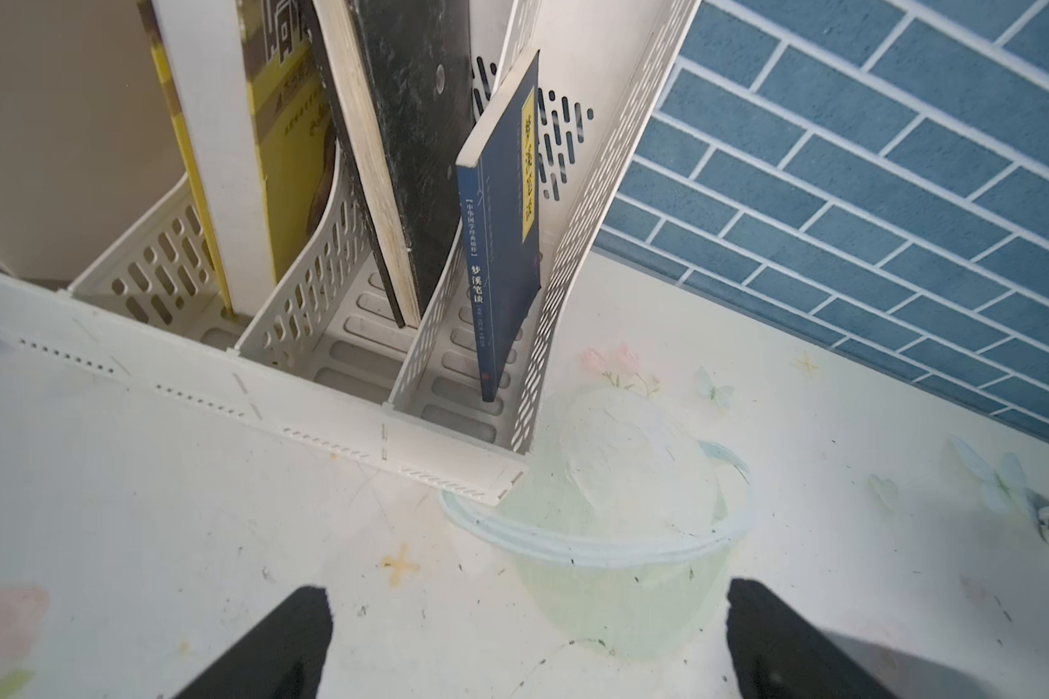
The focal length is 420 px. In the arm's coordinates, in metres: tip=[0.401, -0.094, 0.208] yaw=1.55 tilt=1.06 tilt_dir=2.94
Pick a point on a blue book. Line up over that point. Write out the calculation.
Blue book: pixel (496, 158)
Going straight down, the gripper lands at: (424, 616)
Error right in the image ≈ -0.008 m (as if seen from straight overhead; perspective puts the point's pixel right of the landing spot)
Error up in the image ≈ 0.183 m
Image right, in the arm's axes = (cos(yaw), sin(yaw)) = (cos(1.55), sin(1.55)) = (0.021, 1.000)
Image up, in the arm's axes = (-sin(yaw), cos(yaw)) = (-1.000, 0.021)
Move = error right × image right + error up × image up = -0.008 × (0.021, 1.000) + 0.183 × (-1.000, 0.021) = (-0.183, -0.004) m
New position = tip + move = (0.401, -0.094) + (-0.183, -0.004) = (0.218, -0.098) m
Distance to move = √((-0.183)² + (-0.004)²) = 0.183 m
Lined up before the move (within 0.02 m)? 0.183 ≥ 0.02, so no
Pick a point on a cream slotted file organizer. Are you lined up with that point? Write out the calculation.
Cream slotted file organizer: pixel (293, 392)
Going straight down, the gripper lands at: (424, 616)
Error right in the image ≈ -0.090 m
Error up in the image ≈ 0.094 m
Image right, in the arm's axes = (cos(yaw), sin(yaw)) = (cos(1.55), sin(1.55)) = (0.021, 1.000)
Image up, in the arm's axes = (-sin(yaw), cos(yaw)) = (-1.000, 0.021)
Move = error right × image right + error up × image up = -0.090 × (0.021, 1.000) + 0.094 × (-1.000, 0.021) = (-0.096, -0.088) m
New position = tip + move = (0.401, -0.094) + (-0.096, -0.088) = (0.305, -0.182) m
Distance to move = √((-0.096)² + (-0.088)²) = 0.130 m
Lined up (within 0.02 m)? 0.130 ≥ 0.02, so no
